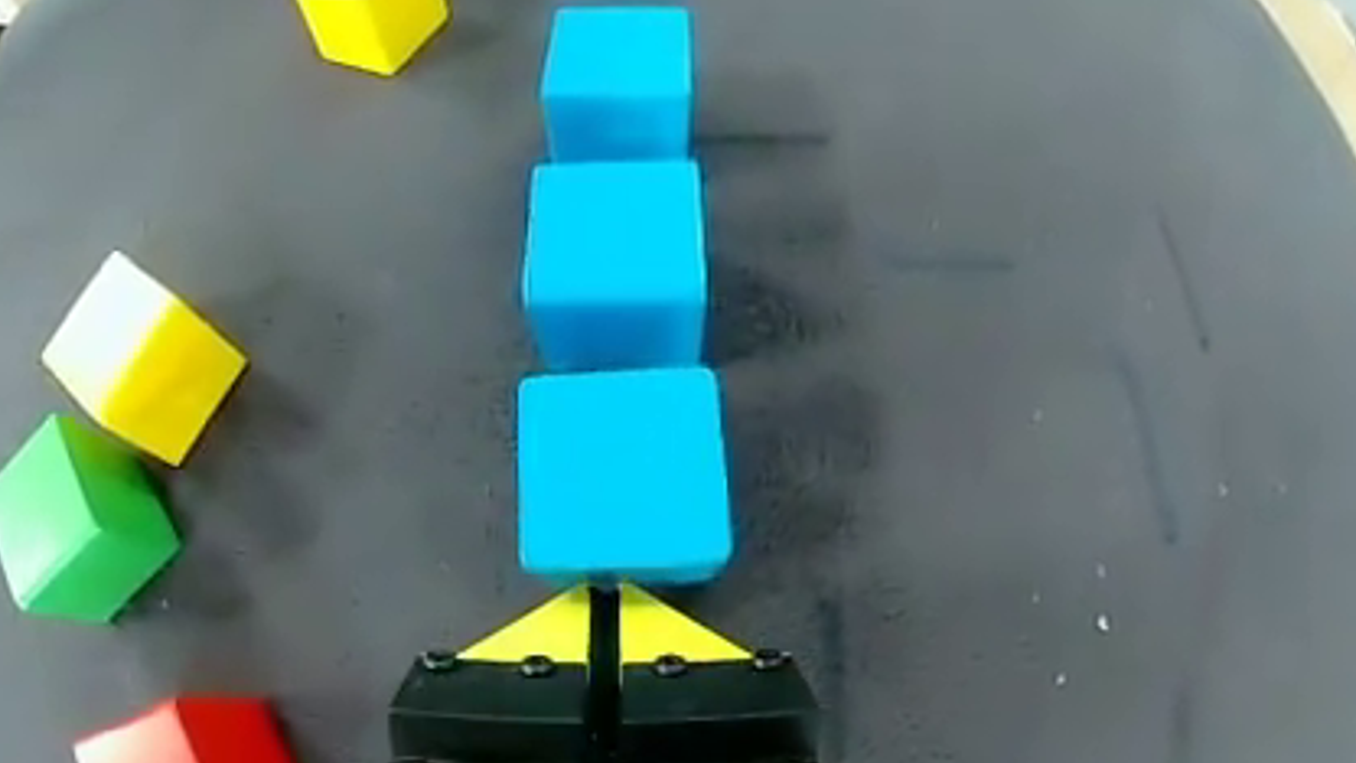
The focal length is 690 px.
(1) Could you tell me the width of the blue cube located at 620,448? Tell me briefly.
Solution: About 2.9 cm, judging by the image.
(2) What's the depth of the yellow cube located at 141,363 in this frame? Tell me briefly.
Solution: Roughly 10.9 cm from the viewpoint.
